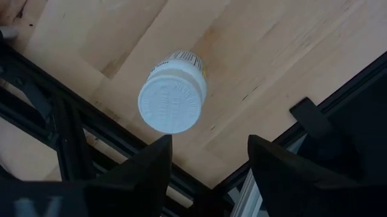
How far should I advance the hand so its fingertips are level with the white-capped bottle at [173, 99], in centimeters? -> 3.8
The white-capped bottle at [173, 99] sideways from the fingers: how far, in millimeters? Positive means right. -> -26
